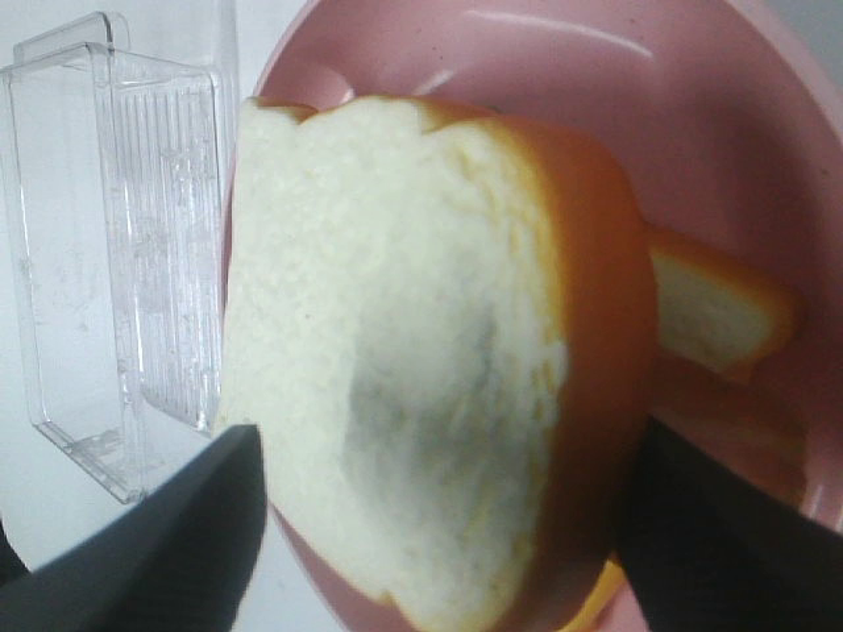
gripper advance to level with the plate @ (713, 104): 3cm.
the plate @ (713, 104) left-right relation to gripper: Right.
